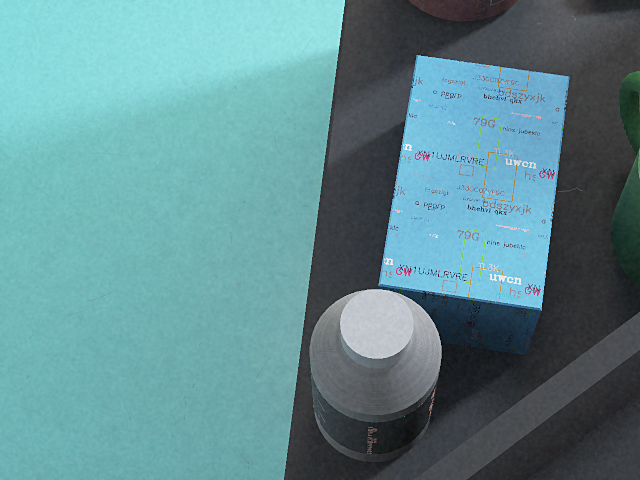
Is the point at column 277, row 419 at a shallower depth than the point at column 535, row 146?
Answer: No
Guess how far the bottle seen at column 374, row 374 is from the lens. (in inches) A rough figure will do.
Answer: About 24 inches
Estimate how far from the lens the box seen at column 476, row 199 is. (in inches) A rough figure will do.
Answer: About 27 inches
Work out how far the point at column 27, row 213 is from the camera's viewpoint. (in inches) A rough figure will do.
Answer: About 60 inches
